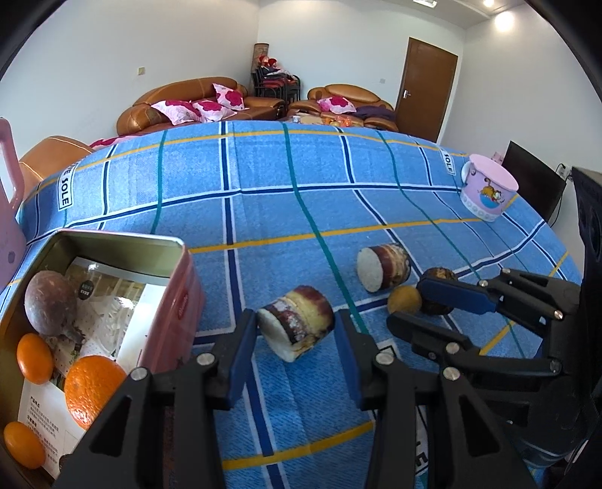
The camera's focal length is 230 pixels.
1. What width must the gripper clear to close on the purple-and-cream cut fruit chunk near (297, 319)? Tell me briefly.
Probably around 3.8cm.
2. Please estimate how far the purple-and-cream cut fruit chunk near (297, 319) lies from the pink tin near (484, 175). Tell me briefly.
About 36.1cm apart.
